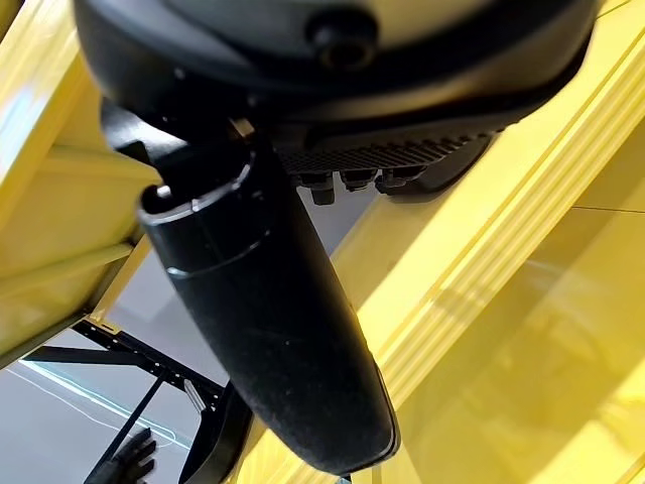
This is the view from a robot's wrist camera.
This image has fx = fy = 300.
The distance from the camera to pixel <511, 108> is 6.1 centimetres.
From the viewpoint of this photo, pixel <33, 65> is 22.2 centimetres away.
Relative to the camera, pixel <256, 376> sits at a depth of 7.3 centimetres.
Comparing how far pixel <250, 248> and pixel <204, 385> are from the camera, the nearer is pixel <250, 248>.
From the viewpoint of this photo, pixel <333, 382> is 7.4 centimetres away.
